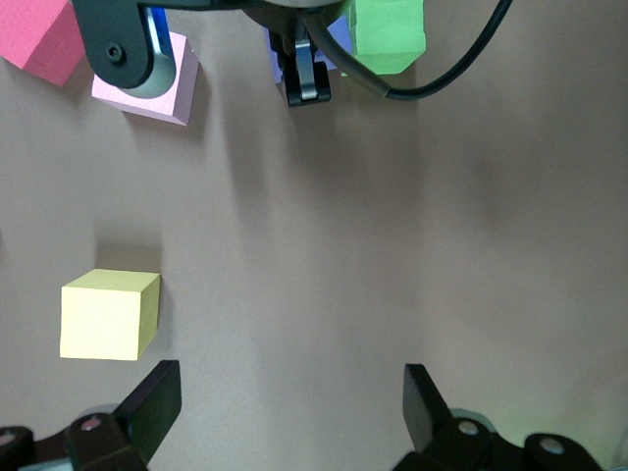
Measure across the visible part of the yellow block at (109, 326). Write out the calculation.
True span ≈ 8.3 cm
Edges: (108, 360), (111, 269)
Span in the image = √((111 − 108)² + (360 − 269)²) = 91 px
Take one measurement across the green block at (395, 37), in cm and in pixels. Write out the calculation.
True span ≈ 6.3 cm
Edges: (351, 37), (425, 37)
Span in the image = 425 − 351 = 74 px
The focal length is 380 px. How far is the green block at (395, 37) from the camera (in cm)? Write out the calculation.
Distance from the camera = focal length × true span / span in the image = 380 × 6.3 / 74 = 32.4 cm
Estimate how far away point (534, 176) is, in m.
0.415
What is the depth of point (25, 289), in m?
0.353
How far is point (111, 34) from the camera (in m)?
0.146
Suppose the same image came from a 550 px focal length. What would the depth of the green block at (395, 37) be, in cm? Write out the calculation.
Distance from the camera = focal length × true span / span in the image = 550 × 6.3 / 74 = 46.8 cm
